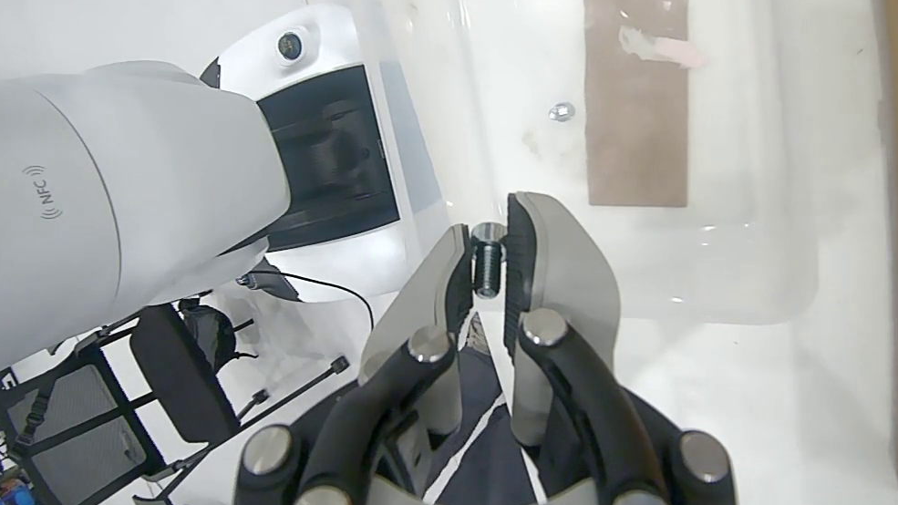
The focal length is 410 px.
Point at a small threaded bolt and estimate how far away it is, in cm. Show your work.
Position in the image: (489, 233)
Endpoints: (489, 221), (489, 297)
Span in the image = 297 - 221 = 76 px
Actual span ~ 2.2 cm
Depth = focal length * actual span / span in the image = 410 * 2.2 / 76 = 11.9 cm
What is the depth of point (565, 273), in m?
0.097
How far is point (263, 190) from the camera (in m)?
0.444
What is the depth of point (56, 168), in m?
0.304
